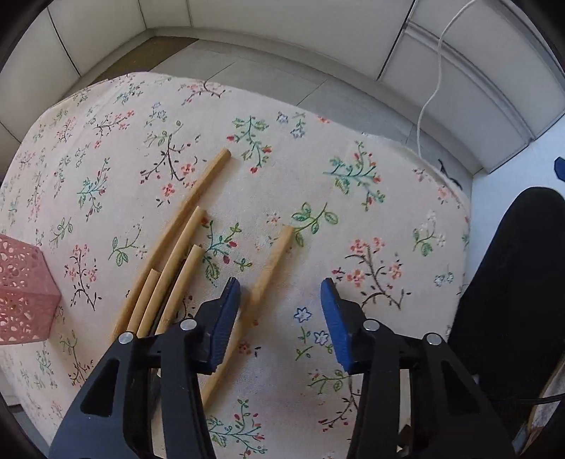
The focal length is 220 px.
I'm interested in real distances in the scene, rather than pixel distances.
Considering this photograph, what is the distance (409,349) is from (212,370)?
75 mm

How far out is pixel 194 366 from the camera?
0.205ft

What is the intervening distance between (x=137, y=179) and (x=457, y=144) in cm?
73.4

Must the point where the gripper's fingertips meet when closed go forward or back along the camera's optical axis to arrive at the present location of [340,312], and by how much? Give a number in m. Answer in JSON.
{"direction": "back", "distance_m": 0.043}

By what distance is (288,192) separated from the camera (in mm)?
143

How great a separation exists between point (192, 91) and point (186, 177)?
99mm

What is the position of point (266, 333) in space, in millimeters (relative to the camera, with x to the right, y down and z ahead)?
(-9, 60, 119)

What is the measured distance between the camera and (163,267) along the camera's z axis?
12.2 centimetres

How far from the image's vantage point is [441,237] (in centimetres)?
14.2

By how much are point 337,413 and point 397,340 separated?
90 millimetres

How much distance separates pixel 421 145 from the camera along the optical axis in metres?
0.50

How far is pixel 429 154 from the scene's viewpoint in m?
0.50

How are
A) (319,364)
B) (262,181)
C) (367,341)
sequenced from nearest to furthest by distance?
1. (367,341)
2. (319,364)
3. (262,181)

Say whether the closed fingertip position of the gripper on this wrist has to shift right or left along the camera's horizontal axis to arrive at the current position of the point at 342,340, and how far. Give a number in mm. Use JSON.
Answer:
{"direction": "right", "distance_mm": 24}

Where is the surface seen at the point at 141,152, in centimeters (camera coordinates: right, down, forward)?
(-11.7, -6.5, 14.5)

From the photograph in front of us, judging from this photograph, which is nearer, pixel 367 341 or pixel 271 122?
pixel 367 341

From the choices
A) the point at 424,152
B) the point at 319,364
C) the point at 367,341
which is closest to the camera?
the point at 367,341

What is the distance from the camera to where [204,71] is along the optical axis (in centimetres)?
53.7

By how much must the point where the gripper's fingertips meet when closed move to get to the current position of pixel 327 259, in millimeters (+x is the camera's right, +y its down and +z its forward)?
(28, -17, 2)

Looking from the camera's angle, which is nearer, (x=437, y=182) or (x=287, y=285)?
(x=287, y=285)

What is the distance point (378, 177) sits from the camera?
151 mm

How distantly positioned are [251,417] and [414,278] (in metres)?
0.15

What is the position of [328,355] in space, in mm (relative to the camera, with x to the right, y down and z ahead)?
(28, 76, 116)

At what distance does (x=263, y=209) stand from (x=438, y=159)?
0.59m

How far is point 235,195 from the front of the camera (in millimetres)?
140

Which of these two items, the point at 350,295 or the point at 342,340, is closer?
the point at 342,340

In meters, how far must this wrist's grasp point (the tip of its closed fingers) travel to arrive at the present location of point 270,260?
0.02
